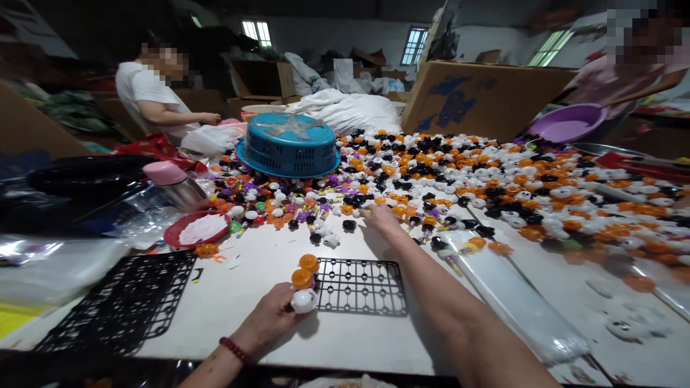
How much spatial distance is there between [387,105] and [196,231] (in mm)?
1142

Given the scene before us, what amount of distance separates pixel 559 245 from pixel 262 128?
0.943 metres

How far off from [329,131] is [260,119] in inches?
8.93

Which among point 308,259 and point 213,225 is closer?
point 308,259

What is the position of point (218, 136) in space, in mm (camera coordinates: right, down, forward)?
(-483, -308, 682)

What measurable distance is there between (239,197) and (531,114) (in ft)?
5.055

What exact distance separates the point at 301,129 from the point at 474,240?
674 mm

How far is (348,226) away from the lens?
491 mm

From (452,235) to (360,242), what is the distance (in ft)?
0.886

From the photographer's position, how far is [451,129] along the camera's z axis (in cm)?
105.1

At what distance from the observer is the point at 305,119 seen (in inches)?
25.10

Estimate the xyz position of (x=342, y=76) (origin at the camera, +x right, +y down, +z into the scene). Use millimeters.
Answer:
(44, -2660, 2884)

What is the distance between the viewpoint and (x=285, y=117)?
60.1 centimetres

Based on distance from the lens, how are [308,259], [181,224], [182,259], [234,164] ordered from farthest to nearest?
[234,164] > [181,224] > [182,259] > [308,259]

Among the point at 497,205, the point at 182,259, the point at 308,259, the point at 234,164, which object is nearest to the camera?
the point at 308,259

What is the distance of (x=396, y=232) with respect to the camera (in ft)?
1.190

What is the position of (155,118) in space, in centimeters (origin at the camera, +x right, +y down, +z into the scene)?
(-83.5, -46.3, 77.4)

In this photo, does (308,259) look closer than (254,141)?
Yes

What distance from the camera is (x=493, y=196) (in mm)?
605

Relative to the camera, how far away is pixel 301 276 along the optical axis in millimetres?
280

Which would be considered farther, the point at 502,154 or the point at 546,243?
the point at 502,154

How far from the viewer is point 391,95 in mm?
2173

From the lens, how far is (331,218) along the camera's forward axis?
539mm
